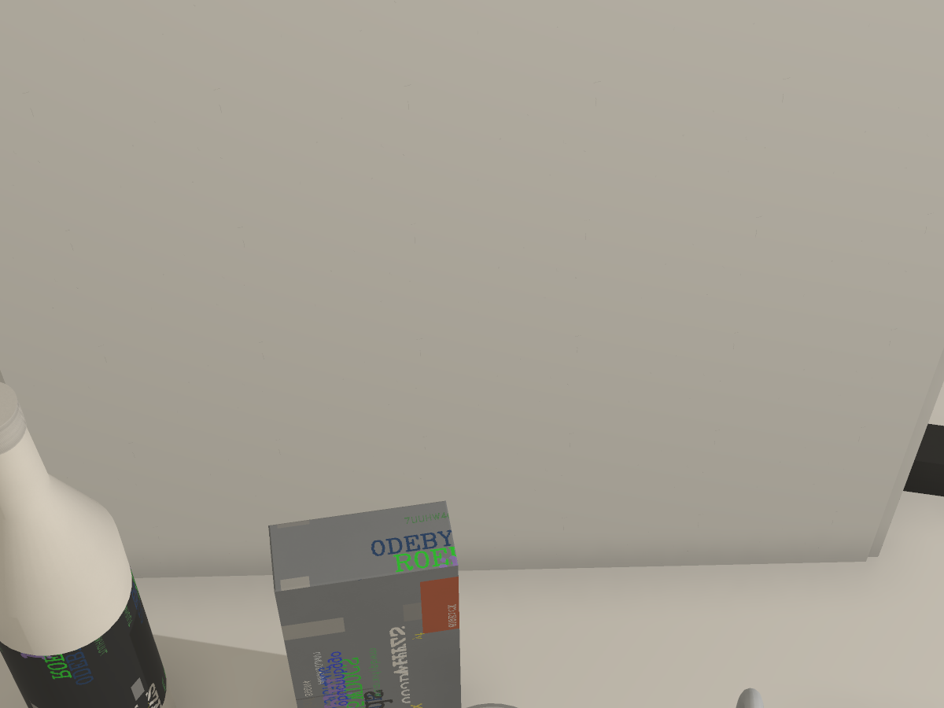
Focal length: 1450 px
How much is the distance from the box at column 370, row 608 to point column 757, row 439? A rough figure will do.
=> 25 cm
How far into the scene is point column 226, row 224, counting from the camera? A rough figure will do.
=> 70 cm
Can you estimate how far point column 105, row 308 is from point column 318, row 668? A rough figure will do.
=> 22 cm
